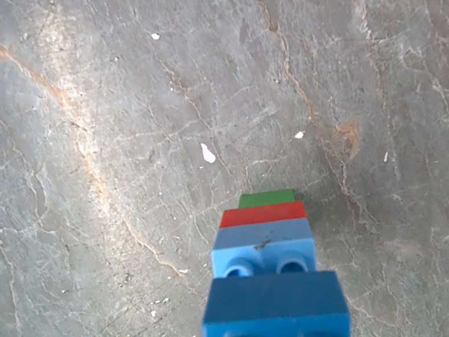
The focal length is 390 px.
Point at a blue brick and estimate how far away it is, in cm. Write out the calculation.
Position in the image: (263, 247)
Endpoints: (212, 251), (314, 244)
Apparent size = sqrt((314 - 212)**2 + (251 - 244)**2) = 102 px
Physical size ~ 3.1 cm
Depth = focal length * physical size / apparent size = 390 * 3.1 / 102 = 11.9 cm
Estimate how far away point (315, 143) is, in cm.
22.5
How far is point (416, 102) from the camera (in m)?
0.221
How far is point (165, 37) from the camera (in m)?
0.207
